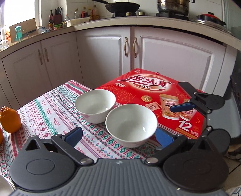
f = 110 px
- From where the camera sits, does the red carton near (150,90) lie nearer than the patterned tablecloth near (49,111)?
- no
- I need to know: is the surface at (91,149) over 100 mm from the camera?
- yes
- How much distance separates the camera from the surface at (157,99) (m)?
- Its depth is about 0.397 m.
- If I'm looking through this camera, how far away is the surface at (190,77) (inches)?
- It's 22.0 in away.
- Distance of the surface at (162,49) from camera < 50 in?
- yes
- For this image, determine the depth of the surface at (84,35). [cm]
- That's 86.8 cm.
